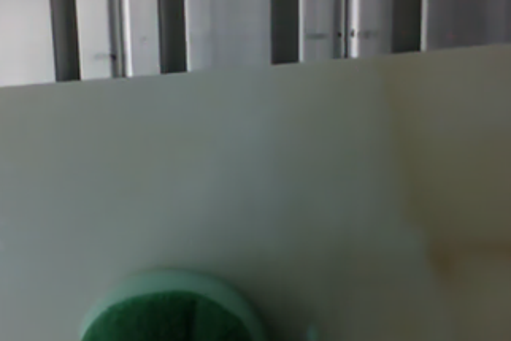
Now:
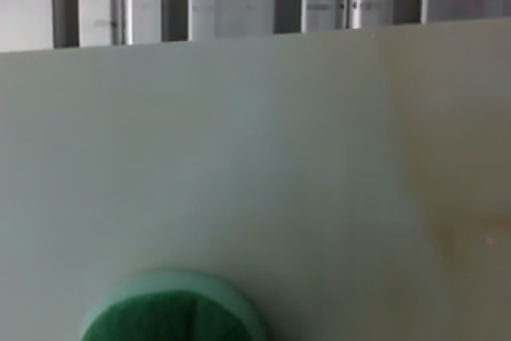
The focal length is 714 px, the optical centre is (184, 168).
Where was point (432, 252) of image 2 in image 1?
[435, 278]
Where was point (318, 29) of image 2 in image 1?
[316, 58]
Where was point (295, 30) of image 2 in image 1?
[293, 60]
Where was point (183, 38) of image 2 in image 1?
[182, 69]
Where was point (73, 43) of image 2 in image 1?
[75, 76]
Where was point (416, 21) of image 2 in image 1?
[416, 49]
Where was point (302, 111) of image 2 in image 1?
[302, 139]
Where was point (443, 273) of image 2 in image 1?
[446, 298]
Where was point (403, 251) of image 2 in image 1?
[406, 276]
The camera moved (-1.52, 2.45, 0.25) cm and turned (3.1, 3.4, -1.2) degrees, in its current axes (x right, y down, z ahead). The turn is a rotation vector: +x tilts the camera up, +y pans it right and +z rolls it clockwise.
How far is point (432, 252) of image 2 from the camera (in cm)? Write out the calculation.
In image 1: (435, 278)
Lens distortion: small
Without the rotation = (435, 278) rotated by (-3.1, -3.4, 1.2) degrees = (388, 320)
Parallax in y = 320 − 252 = 68 px
Pixels from centre = 320 − 168 = 152 px
Depth = (focal length × move down − pixels from centre × move ahead) ÷ parallax = (714 × 2.45 − 152 × 0.25) ÷ 68 = (1749.3 − 38) ÷ 68 = 1711.3 ÷ 68 = 25.2 cm
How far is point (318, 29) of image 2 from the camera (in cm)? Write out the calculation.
In image 1: (316, 58)
Lens distortion: small
Without the rotation = (316, 58) rotated by (-3.1, -3.4, 1.2) degrees = (274, 100)
Parallax in y = 100 − 29 = 71 px
Pixels from centre = 100 − 168 = -68 px
Depth = (focal length × move down − pixels from centre × move ahead) ÷ parallax = (714 × 2.45 − (-68) × 0.25) ÷ 71 = (1749.3 − (-17)) ÷ 71 = 1766.3 ÷ 71 = 24.9 cm
